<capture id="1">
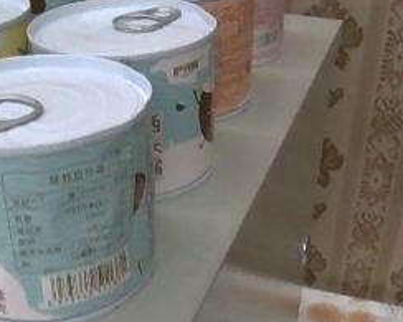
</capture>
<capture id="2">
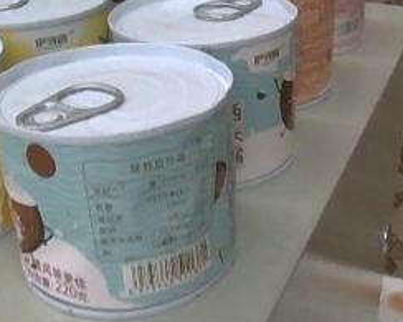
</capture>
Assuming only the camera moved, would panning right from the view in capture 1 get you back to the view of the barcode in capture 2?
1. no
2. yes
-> 1
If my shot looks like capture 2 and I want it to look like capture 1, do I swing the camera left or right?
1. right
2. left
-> 1
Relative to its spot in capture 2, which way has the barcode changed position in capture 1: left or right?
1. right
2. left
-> 2
